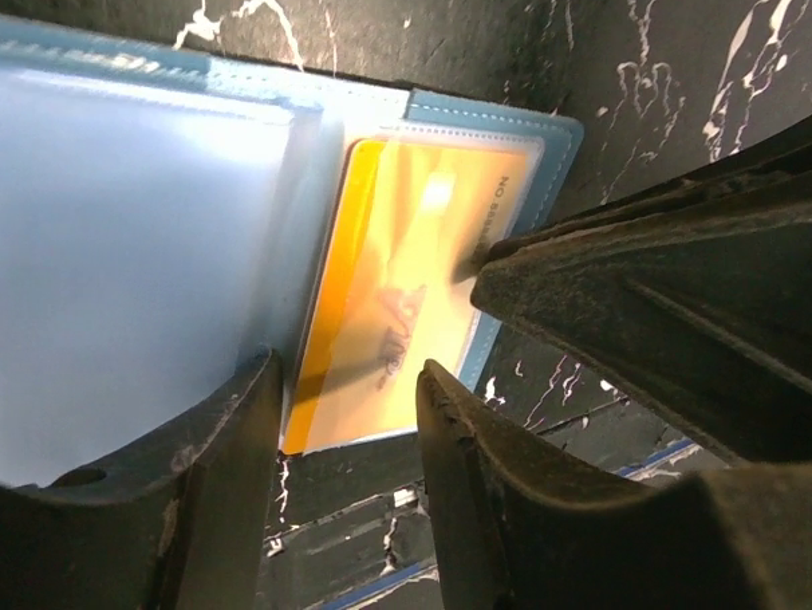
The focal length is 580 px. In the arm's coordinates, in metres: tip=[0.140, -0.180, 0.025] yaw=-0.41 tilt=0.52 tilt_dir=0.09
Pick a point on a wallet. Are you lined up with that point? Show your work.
Wallet: pixel (110, 211)
Spot straight below the gripper: (330, 343)
Offset right in the image: about -0.045 m
Offset up in the image: about 0.049 m
Image right, in the arm's axes = (cos(yaw), sin(yaw)) = (cos(-0.41), sin(-0.41)) = (0.917, -0.399)
Image up, in the arm's axes = (-sin(yaw), cos(yaw)) = (0.399, 0.917)
Move = offset right * image right + offset up * image up = -0.045 * (0.917, -0.399) + 0.049 * (0.399, 0.917) = (-0.022, 0.063) m
Goal = tip + move = (0.140, -0.180) + (-0.022, 0.063) = (0.118, -0.117) m
Length of the move = sqrt((-0.022)^2 + 0.063^2) = 0.067 m
Lined up (within 0.02 m)? 0.067 >= 0.02, so no
